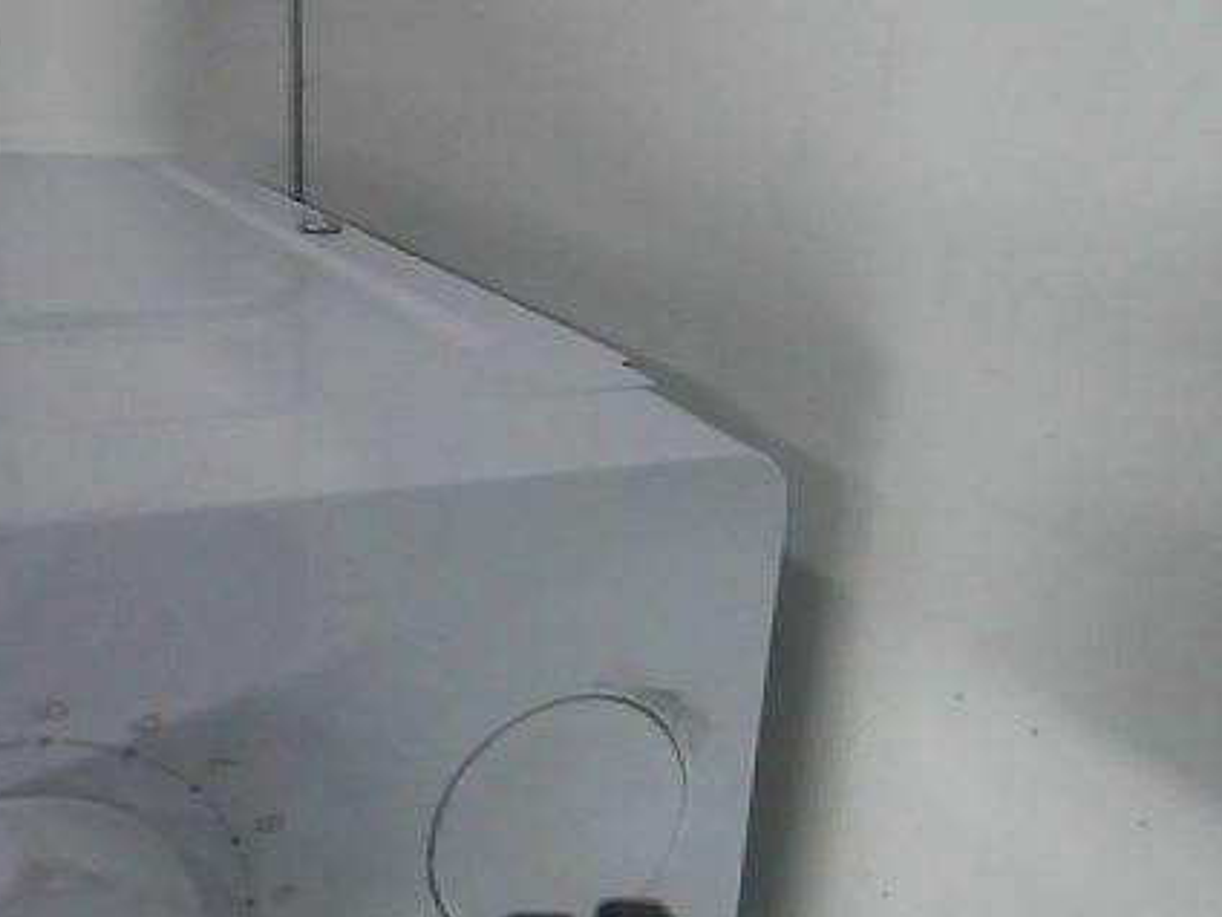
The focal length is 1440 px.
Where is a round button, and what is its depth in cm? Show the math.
Pixel: (560, 811)
Opposite edges: (429, 848), (688, 769)
Apparent span = √((688 − 429)² + (848 − 769)²) = 271 px
Actual span ≈ 3.4 cm
Depth = focal length × actual span ÷ apparent span = 1440 × 3.4 ÷ 271 = 18.1 cm
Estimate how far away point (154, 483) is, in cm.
14.4
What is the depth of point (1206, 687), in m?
0.14
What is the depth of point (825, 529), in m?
0.19
